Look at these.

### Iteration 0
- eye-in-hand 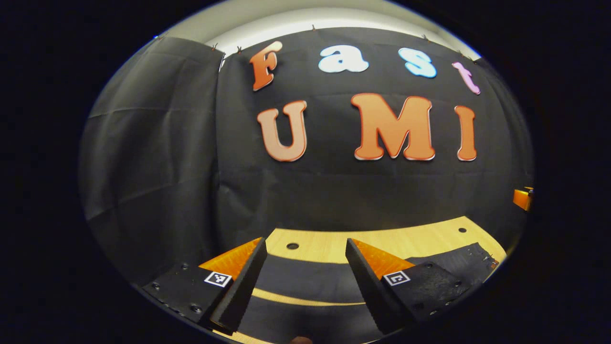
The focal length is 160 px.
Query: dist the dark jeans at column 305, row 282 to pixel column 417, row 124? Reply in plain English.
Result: roughly 818 mm
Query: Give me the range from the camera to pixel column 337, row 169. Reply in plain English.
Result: Roughly 646 mm from the viewpoint.
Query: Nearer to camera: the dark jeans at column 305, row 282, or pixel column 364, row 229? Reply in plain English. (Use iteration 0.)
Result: The dark jeans at column 305, row 282.

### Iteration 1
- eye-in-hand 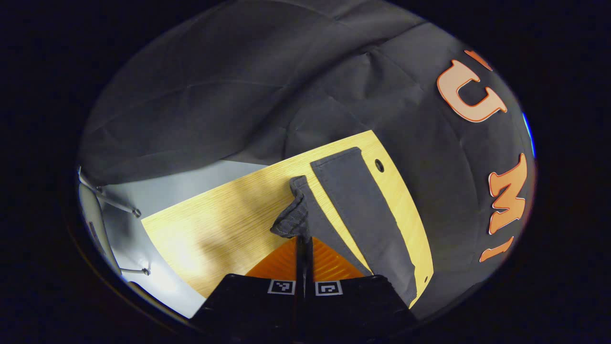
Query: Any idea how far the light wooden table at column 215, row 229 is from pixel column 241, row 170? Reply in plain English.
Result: Somewhere around 981 mm.

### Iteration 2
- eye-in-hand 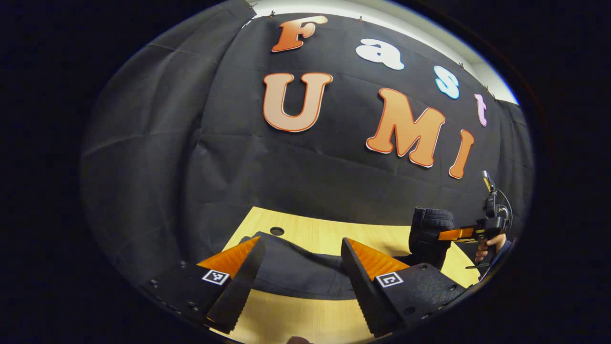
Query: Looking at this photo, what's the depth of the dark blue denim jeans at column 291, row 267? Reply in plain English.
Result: About 377 mm from the camera.
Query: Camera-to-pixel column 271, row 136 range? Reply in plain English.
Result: About 647 mm.
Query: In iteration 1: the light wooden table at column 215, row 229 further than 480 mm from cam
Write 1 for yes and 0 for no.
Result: 0
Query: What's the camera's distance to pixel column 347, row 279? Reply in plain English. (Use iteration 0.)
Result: 367 mm.
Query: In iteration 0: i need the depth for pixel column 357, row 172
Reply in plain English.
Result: I'd say 634 mm.
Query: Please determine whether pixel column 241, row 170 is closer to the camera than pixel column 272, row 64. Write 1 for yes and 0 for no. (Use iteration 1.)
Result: 0
